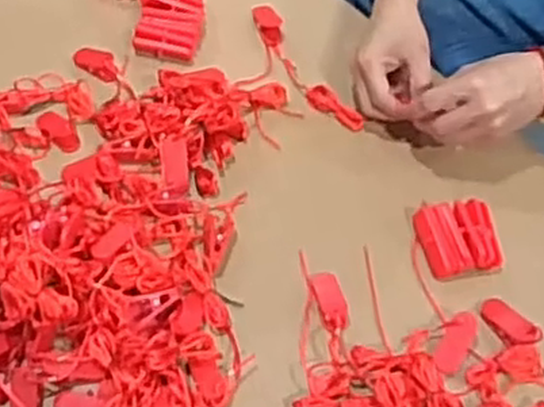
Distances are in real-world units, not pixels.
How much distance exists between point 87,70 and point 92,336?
28.0cm

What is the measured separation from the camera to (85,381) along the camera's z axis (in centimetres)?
64.4

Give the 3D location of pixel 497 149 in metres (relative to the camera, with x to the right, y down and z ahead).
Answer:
(0.202, -0.049, 0.777)

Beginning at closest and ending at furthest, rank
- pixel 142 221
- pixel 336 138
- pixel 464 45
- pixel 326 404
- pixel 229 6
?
pixel 326 404 → pixel 142 221 → pixel 336 138 → pixel 229 6 → pixel 464 45

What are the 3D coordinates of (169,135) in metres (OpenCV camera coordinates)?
(-0.090, -0.060, 0.741)

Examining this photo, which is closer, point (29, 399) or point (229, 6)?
point (29, 399)

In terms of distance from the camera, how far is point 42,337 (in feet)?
2.125

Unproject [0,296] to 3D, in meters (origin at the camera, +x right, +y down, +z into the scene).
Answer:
(-0.204, 0.070, 0.628)

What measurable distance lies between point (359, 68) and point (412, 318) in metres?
0.223

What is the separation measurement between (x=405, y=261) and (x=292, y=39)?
0.260 meters

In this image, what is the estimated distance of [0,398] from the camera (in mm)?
634

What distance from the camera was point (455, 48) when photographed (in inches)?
37.49

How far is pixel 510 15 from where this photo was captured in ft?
3.074

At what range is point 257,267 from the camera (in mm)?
715

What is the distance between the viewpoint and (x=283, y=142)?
0.777 metres

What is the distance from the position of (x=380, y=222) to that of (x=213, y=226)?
0.146 metres

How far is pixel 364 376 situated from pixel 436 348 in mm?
66

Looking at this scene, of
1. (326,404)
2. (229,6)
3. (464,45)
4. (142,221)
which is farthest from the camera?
(464,45)

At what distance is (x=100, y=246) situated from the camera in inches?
26.38

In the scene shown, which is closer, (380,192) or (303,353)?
(303,353)

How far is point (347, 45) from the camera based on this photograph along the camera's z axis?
83.7cm

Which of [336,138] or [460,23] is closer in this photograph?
[336,138]

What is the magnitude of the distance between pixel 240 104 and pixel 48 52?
0.203 metres
